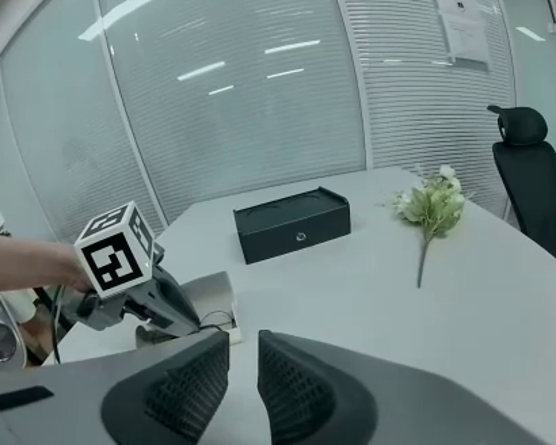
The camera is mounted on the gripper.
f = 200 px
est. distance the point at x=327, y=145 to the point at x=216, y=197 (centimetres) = 60.3
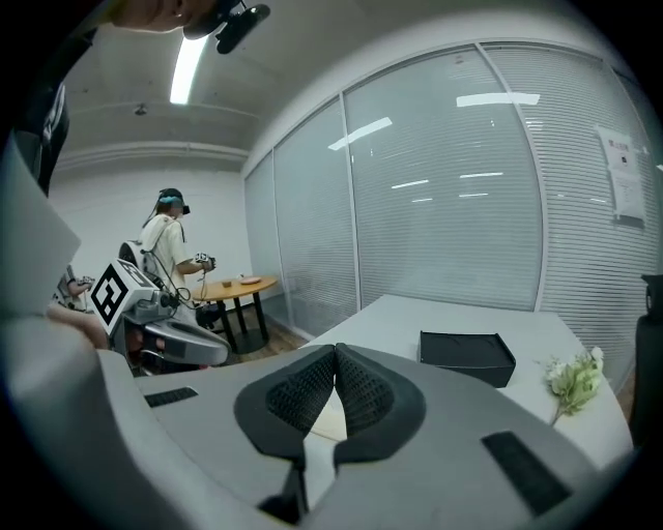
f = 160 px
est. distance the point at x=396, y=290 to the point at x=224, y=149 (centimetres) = 331.4
